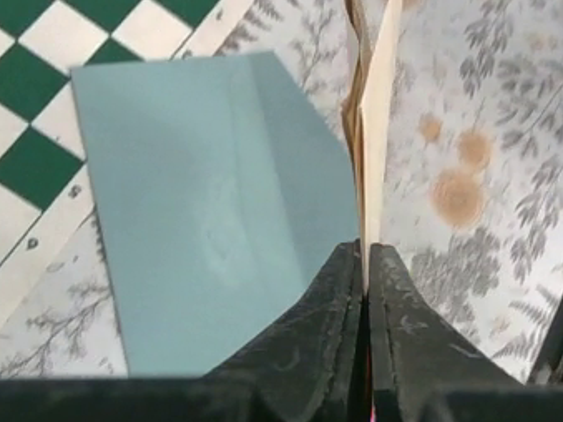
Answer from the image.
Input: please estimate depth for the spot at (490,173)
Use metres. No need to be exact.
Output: Estimated at 0.51 metres.
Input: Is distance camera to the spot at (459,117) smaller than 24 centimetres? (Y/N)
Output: N
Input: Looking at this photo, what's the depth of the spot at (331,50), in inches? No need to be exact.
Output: Somewhere near 20 inches.
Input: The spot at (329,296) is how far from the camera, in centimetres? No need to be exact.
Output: It's roughly 11 centimetres from the lens.
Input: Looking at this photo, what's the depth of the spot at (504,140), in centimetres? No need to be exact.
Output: Close to 52 centimetres.
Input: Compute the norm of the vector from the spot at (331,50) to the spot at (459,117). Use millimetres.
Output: My estimate is 108 millimetres.
